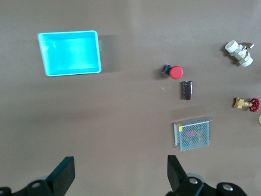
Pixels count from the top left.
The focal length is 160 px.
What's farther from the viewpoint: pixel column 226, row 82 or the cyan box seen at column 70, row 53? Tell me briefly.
pixel column 226, row 82
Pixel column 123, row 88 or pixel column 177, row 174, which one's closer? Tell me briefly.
Pretty sure it's pixel column 177, row 174.
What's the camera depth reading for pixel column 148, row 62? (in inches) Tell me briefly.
Roughly 19.8 inches from the viewpoint.
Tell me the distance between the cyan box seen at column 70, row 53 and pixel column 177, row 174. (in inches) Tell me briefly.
About 18.1 inches.
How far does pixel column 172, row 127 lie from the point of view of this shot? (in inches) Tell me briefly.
Maybe 22.5 inches.
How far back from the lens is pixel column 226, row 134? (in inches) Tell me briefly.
23.8 inches.
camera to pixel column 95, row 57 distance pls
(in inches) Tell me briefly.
Approximately 19.0 inches.
